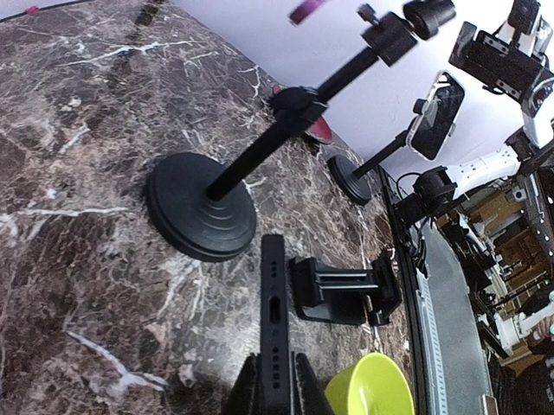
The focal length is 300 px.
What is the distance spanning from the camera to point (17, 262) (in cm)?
13.7

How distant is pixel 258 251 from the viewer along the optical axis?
0.961 ft

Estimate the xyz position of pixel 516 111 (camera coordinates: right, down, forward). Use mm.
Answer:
(710, -281, 618)

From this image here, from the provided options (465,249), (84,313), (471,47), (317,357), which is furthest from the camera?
(465,249)

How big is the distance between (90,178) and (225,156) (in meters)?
0.168

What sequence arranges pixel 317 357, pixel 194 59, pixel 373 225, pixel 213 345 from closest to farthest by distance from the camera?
pixel 213 345
pixel 317 357
pixel 194 59
pixel 373 225

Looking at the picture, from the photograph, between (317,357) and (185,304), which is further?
(317,357)

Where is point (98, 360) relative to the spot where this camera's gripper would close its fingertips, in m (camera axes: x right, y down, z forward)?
(-0.106, 0.038, 0.051)

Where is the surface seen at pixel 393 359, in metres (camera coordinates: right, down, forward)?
(0.167, 0.203, 0.342)

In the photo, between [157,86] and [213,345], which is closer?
[213,345]

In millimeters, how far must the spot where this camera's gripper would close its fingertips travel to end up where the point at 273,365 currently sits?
26

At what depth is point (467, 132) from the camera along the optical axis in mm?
692

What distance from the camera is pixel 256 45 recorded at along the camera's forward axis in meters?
0.639

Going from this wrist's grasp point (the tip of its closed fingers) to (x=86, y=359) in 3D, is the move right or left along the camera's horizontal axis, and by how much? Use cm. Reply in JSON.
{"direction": "left", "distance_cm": 11.2}

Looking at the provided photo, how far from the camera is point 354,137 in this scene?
765 millimetres

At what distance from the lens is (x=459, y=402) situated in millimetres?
398

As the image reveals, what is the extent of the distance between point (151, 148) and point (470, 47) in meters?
0.410

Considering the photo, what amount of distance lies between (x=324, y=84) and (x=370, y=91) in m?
0.589

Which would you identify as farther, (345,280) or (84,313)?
(345,280)

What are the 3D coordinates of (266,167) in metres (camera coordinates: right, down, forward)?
(-0.005, -0.054, 0.390)

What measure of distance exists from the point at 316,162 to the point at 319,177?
43 mm

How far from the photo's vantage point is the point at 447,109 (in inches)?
16.43

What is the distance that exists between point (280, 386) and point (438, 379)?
49.0 centimetres

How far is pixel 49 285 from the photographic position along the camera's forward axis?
146mm

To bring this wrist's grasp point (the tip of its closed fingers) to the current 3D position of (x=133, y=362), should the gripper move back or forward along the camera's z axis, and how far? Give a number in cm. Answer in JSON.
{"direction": "forward", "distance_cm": 6.5}

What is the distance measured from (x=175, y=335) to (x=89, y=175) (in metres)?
0.141

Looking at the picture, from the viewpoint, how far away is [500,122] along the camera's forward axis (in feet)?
2.134
